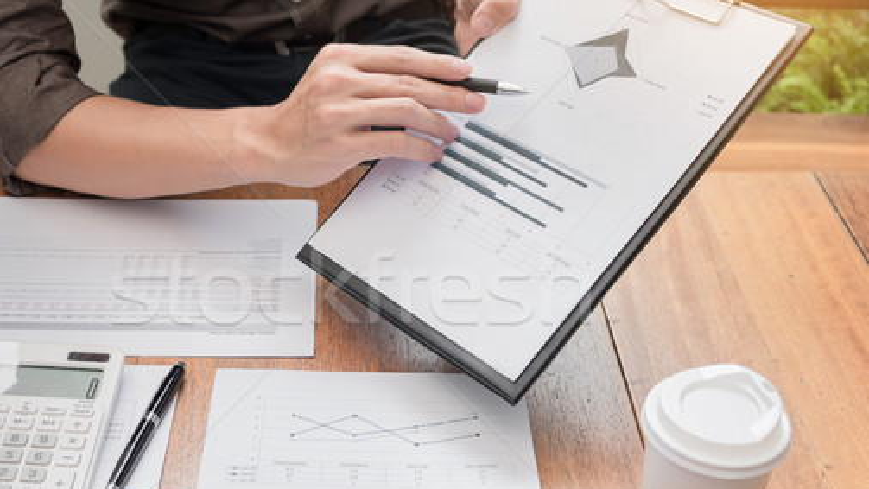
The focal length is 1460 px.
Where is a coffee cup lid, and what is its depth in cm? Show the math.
Position in the image: (717, 420)
Edges: (643, 406), (788, 434)
Size in pixels = sqrt((788 - 643)^2 + (434 - 406)^2) = 148 px
Physical size: about 8.7 cm
Distance from the camera = focal length * physical size / size in pixels = 1460 * 8.7 / 148 = 85.8 cm
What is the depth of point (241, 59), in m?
1.40
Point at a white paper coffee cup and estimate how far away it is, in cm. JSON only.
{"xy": [707, 462], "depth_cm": 84.8}
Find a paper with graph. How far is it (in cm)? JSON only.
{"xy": [118, 277], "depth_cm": 111.2}
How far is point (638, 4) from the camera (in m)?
1.04
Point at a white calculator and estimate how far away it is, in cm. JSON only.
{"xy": [21, 432], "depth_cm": 97.5}
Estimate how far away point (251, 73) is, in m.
1.39
